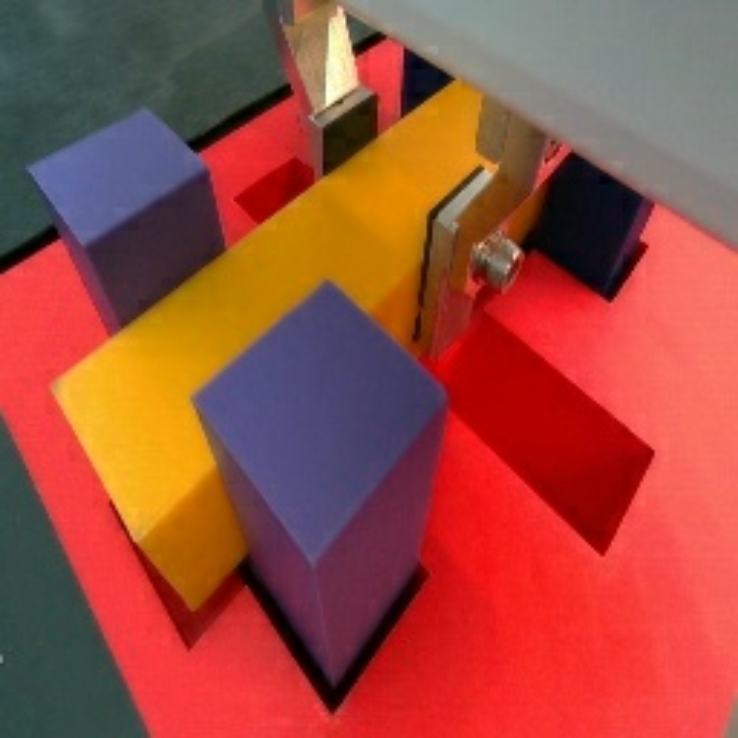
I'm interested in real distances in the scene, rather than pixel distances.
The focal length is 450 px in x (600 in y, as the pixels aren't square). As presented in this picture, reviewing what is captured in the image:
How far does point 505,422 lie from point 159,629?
0.413 ft

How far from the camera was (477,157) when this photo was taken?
0.137 metres

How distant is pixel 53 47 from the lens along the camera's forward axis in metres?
0.256

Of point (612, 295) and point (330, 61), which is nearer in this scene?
point (330, 61)

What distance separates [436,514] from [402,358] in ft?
0.197

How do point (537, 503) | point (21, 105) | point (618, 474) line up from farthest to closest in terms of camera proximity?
point (21, 105), point (618, 474), point (537, 503)

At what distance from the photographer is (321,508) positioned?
6.1cm

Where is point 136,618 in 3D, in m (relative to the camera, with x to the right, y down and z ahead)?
(-0.054, 0.045, 0.109)

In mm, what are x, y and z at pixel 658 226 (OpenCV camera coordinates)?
(120, -44, 180)

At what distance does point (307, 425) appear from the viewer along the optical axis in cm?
6.7

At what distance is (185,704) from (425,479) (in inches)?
2.71

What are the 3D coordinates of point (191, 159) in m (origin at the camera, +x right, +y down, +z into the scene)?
(-0.039, -0.037, 0.104)

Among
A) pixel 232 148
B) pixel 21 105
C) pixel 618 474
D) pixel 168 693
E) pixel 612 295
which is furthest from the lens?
pixel 21 105

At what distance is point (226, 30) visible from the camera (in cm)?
30.7

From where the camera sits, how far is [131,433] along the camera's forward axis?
0.290 feet

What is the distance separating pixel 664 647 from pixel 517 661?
3.6 cm

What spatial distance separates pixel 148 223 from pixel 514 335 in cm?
11.4

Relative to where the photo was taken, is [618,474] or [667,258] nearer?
[618,474]

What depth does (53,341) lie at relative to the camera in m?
0.151

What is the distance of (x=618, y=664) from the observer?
0.342 feet

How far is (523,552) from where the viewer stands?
0.385 ft

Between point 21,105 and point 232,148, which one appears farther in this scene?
point 21,105

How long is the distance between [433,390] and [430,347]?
62 millimetres
